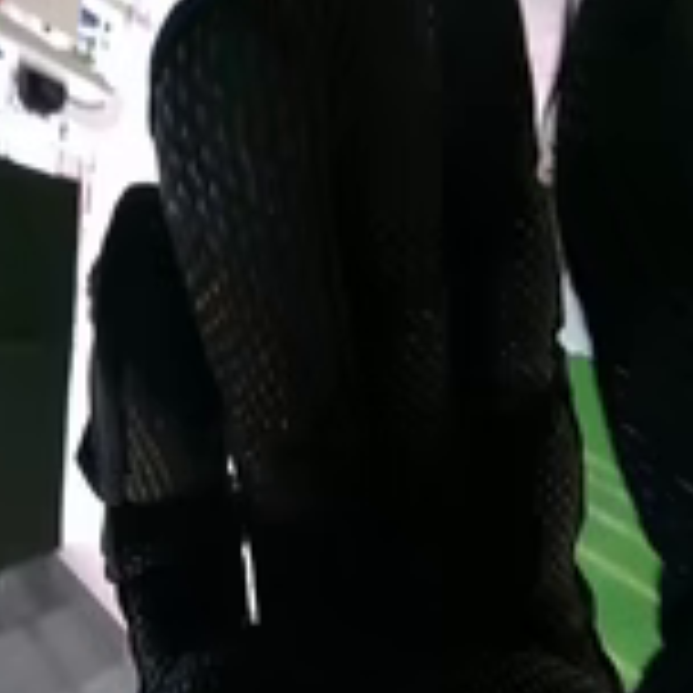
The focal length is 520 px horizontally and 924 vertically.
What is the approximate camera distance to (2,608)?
3.155 metres

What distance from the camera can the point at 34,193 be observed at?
79.6cm

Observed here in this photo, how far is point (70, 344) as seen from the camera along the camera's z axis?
0.859 metres

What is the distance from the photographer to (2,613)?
312.1cm

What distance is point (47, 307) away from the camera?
0.825 metres

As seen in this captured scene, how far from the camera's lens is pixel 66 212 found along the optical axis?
0.833 metres

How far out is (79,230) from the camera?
854 mm
